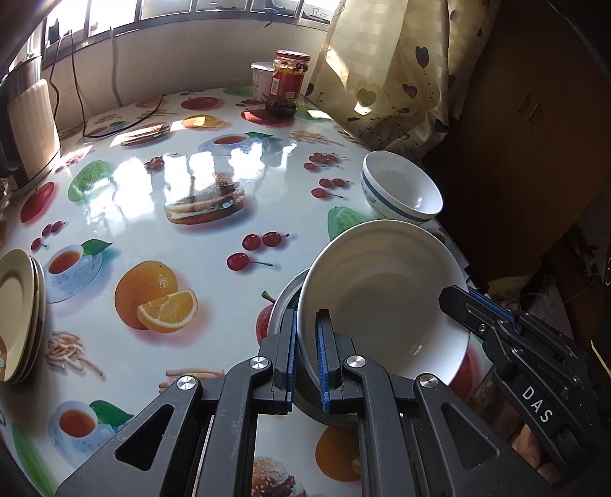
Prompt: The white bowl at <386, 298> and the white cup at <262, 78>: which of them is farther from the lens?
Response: white cup

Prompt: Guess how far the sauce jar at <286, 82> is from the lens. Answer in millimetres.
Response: 338

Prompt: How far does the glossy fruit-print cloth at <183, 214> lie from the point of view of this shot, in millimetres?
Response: 221

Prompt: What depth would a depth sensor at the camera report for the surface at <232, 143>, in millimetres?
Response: 312

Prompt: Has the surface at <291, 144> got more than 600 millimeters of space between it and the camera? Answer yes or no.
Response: no

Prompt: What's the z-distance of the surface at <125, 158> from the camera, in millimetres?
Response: 249

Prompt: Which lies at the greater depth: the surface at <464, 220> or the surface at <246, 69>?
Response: surface at <464, 220>

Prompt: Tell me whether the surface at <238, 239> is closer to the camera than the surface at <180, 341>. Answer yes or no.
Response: no

